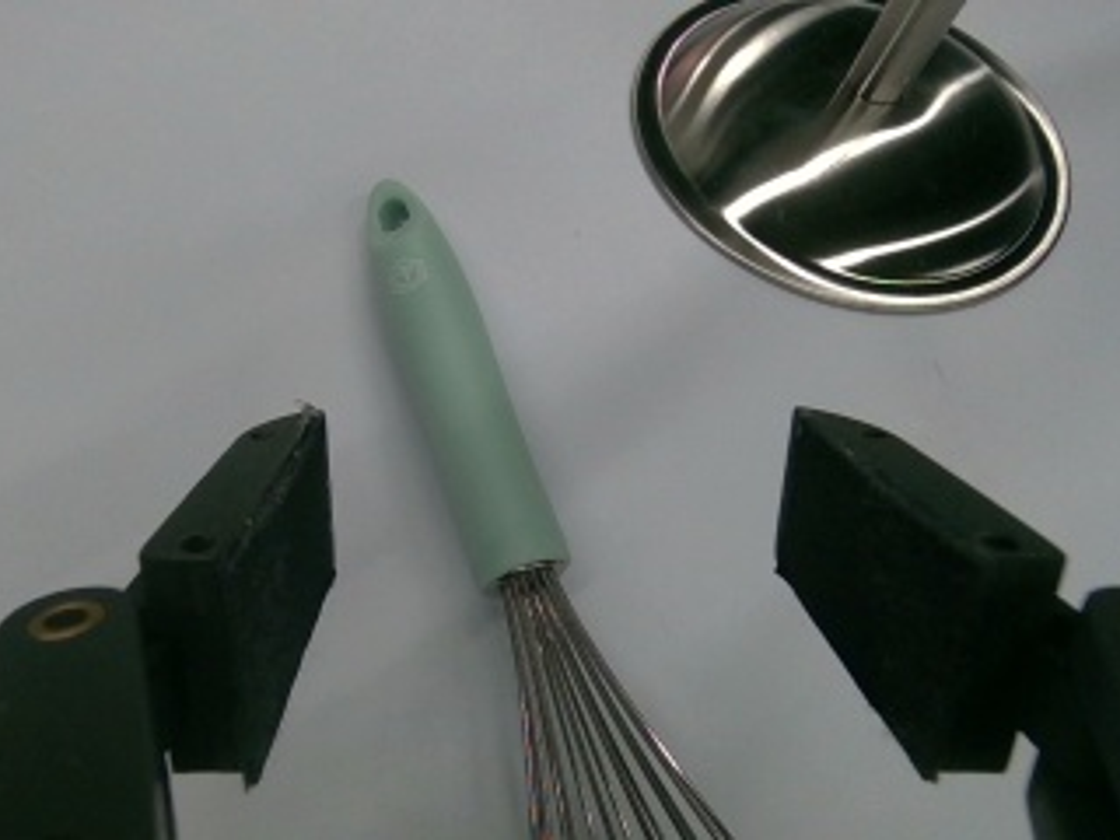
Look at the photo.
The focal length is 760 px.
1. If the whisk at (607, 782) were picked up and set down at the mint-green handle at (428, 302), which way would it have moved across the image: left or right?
left
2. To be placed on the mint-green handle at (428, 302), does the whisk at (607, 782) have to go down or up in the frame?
up
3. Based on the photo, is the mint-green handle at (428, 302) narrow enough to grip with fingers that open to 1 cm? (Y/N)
N
